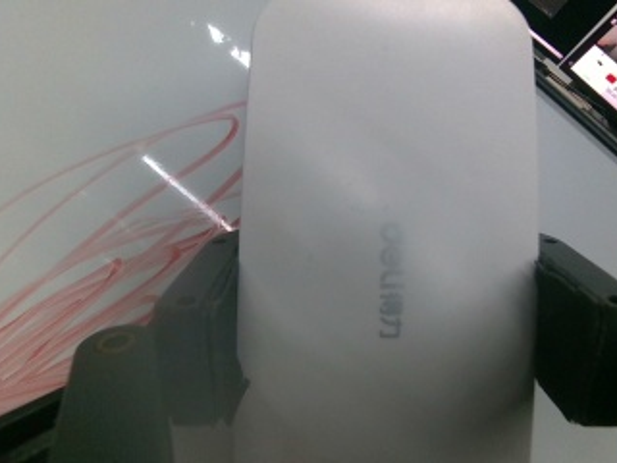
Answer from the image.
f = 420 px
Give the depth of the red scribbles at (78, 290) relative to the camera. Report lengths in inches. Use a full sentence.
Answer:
From where the picture was taken, the red scribbles at (78, 290) is about 4.7 in away.
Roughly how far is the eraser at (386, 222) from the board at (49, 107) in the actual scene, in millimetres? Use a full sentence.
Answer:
As the crow flies, the eraser at (386, 222) to the board at (49, 107) is 102 mm.
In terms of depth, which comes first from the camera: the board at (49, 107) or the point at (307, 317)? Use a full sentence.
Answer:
Between the board at (49, 107) and the point at (307, 317), the lens is nearest to the point at (307, 317).
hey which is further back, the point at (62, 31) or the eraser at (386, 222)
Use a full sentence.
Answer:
When the point at (62, 31) and the eraser at (386, 222) are compared by camera distance, the farther is the point at (62, 31).
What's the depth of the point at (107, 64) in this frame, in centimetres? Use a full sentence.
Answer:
The distance between the lens and the point at (107, 64) is 12.3 cm.
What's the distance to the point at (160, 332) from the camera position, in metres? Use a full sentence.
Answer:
Looking through the camera, the point at (160, 332) is about 0.071 m away.
